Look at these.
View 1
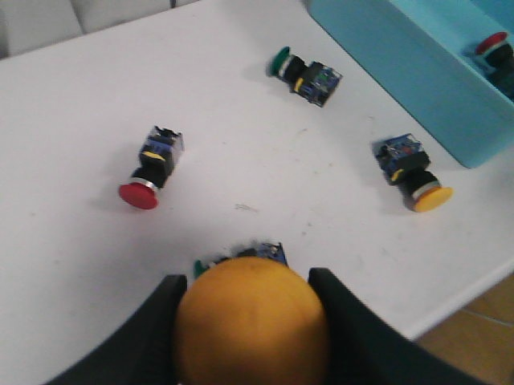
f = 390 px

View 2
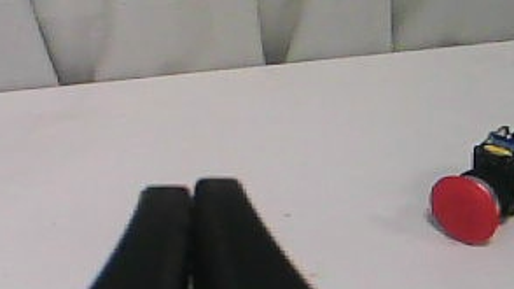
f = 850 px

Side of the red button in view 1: left.
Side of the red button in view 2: right.
